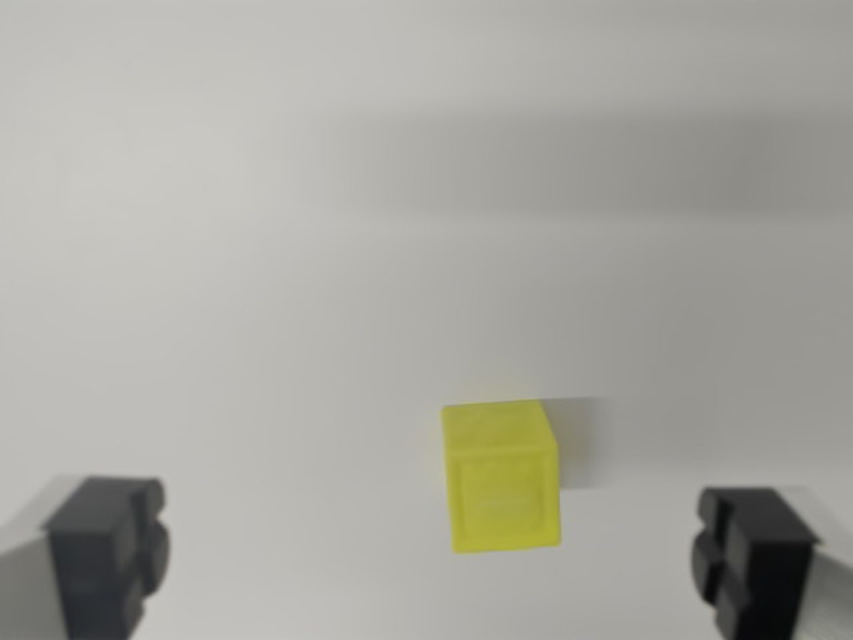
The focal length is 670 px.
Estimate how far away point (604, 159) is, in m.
0.329
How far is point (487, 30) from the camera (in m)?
0.313
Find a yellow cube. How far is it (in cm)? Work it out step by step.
Pixel: (501, 459)
Opposite edges: (497, 403), (508, 548)
Size in the image = sqrt((508 - 497)**2 + (548 - 403)**2) = 145 px
Physical size ~ 7.3 cm
Depth = focal length * physical size / size in the image = 670 * 7.3 / 145 = 33.7 cm
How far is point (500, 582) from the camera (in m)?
0.395
